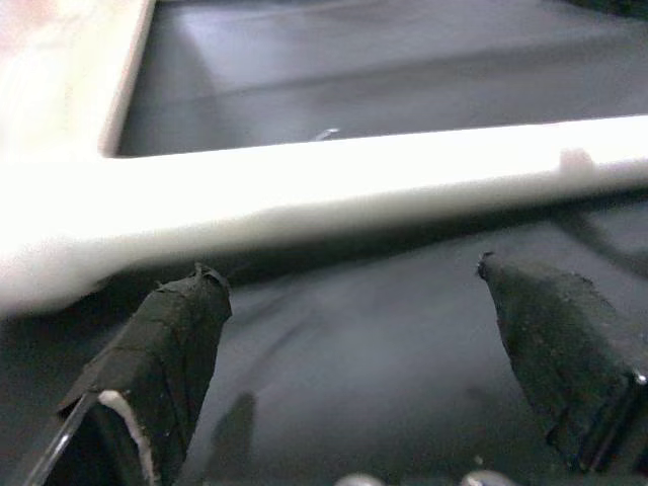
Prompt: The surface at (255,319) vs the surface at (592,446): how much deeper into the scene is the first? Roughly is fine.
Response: approx. 101 mm

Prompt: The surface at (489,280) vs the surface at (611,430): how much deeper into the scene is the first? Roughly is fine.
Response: approx. 40 mm

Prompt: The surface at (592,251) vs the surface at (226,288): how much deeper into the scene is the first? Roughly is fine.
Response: approx. 87 mm

